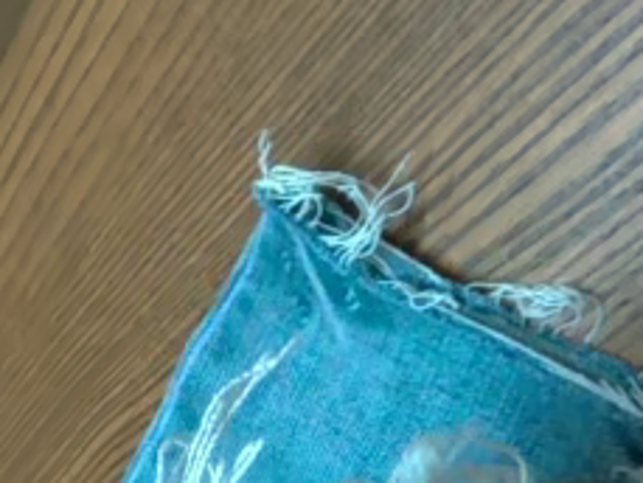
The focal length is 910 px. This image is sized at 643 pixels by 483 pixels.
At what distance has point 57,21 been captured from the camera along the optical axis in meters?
0.287

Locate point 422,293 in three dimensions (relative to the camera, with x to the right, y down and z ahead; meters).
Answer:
(0.021, 0.011, 0.207)

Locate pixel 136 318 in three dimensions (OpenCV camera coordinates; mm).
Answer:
(-56, 23, 268)

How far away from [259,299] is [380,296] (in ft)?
0.119

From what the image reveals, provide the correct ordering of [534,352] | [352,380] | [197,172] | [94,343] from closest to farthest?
[534,352] < [352,380] < [197,172] < [94,343]

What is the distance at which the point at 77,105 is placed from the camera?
28.2cm

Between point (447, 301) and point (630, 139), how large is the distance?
4.7 cm

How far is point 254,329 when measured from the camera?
234 mm

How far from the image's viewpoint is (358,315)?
8.45 inches

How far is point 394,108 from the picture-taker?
0.218 metres

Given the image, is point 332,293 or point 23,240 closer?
point 332,293

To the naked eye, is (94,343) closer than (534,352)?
No

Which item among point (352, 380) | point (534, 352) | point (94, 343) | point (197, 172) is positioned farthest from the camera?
point (94, 343)

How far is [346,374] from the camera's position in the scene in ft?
0.705

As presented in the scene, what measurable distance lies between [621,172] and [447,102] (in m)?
0.040

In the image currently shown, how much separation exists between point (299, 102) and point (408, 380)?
75 mm

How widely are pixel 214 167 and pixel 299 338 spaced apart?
0.185 ft

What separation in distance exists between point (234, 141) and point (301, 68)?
2.8 centimetres

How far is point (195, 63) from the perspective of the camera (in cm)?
25.3

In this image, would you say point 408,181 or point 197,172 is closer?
point 408,181

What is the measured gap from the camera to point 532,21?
199 millimetres

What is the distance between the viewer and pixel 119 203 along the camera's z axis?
271 millimetres

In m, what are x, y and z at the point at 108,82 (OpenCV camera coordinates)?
(-0.065, -0.049, 0.274)
